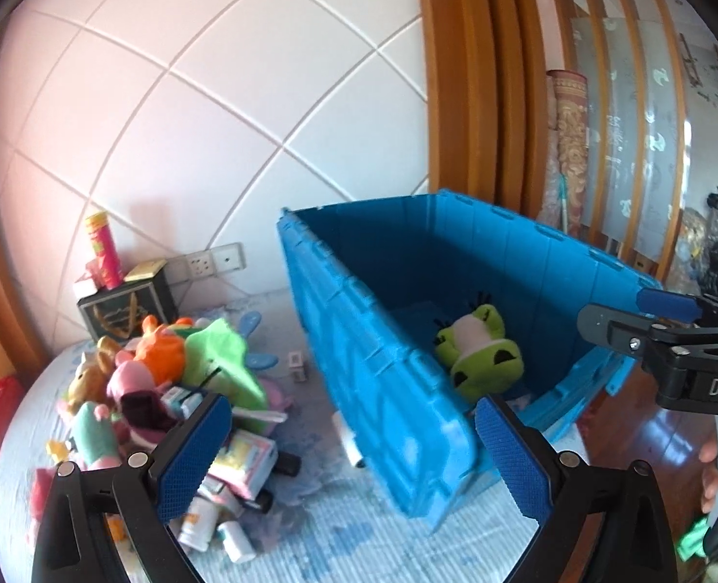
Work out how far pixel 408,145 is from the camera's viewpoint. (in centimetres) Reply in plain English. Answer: The distance between the camera and pixel 408,145 comes out to 66.5 centimetres.
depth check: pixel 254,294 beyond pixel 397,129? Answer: Yes.
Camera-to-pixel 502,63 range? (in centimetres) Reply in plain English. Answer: The distance from the camera to pixel 502,63 is 47.0 centimetres.
